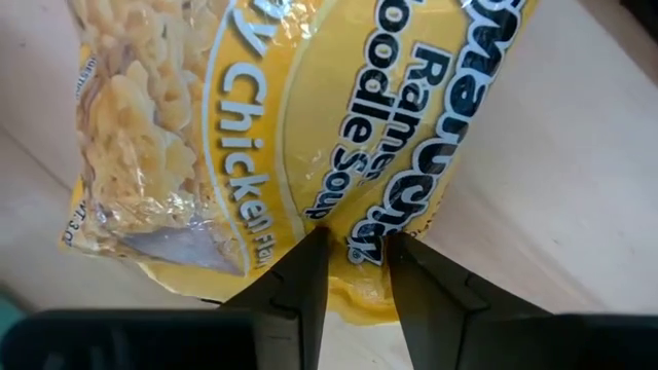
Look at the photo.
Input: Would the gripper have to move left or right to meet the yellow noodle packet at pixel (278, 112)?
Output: left
